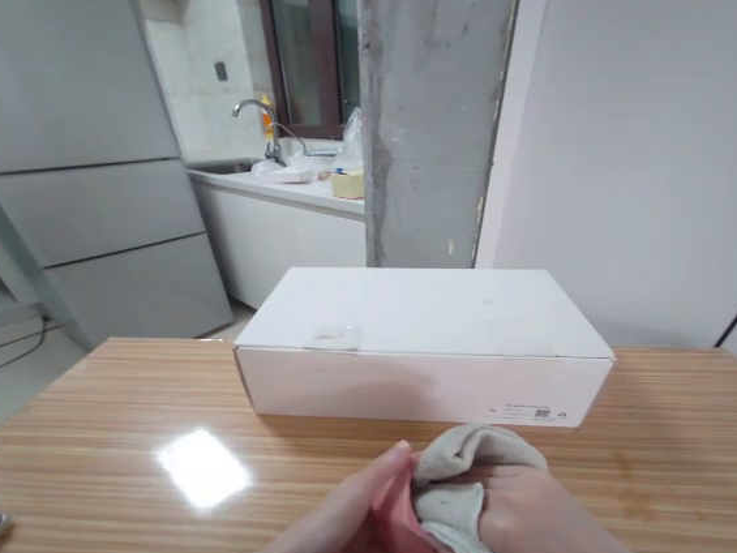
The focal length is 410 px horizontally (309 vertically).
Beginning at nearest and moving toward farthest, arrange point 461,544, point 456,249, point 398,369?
point 461,544 < point 398,369 < point 456,249

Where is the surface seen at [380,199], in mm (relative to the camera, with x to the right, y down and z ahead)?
(23, -193, 811)

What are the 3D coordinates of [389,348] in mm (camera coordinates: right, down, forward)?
(19, 88, 361)

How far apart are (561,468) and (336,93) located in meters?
1.84

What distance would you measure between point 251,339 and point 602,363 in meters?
0.32

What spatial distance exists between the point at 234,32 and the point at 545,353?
89.16 inches

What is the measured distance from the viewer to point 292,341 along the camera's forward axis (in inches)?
15.04

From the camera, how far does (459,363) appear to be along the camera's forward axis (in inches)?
13.85

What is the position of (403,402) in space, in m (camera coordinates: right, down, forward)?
(0.036, 0.170, 0.395)

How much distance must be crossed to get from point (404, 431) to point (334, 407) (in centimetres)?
8.6

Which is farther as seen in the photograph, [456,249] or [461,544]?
[456,249]

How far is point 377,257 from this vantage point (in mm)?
898

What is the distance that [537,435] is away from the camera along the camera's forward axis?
15.78 inches

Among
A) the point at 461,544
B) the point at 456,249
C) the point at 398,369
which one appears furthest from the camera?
the point at 456,249

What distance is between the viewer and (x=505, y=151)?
25.97 inches

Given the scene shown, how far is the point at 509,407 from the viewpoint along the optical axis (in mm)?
390

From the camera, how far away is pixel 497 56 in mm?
547

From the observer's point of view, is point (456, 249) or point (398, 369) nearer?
point (398, 369)

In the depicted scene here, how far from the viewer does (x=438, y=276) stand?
0.52 m

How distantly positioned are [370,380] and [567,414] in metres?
0.21

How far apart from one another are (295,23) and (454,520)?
2.25m

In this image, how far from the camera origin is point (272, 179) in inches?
51.31
